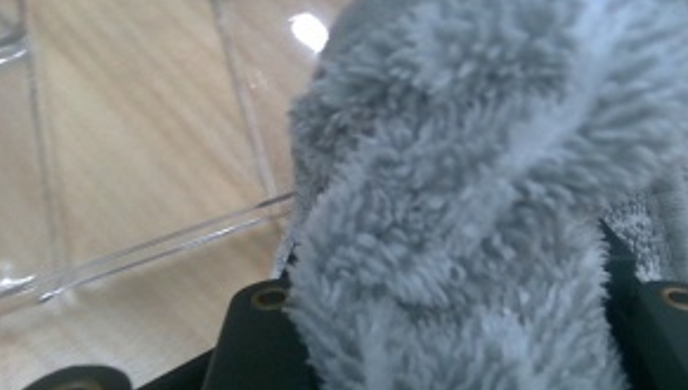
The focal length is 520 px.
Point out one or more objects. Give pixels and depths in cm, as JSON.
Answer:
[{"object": "grey cloth", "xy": [488, 171], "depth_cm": 6.1}]

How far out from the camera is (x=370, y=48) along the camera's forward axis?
2.61 inches

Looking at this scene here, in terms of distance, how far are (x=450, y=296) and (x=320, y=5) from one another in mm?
114

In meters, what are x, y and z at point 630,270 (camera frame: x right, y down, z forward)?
(0.044, 0.012, 0.075)

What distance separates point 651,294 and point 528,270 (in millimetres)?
24

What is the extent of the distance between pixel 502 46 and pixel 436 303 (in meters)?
0.033

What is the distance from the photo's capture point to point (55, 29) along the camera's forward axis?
0.528 feet

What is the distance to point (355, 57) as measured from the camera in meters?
0.067

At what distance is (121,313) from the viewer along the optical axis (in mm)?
133

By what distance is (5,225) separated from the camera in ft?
0.474

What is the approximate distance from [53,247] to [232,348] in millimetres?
94

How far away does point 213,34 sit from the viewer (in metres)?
0.153

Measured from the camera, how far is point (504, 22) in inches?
2.43

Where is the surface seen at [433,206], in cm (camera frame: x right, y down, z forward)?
(1.1, 0.1, 6.3)

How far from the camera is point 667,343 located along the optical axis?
6.1 cm

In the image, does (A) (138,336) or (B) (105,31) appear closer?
(A) (138,336)

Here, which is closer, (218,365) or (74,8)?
(218,365)

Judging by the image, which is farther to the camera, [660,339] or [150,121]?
[150,121]
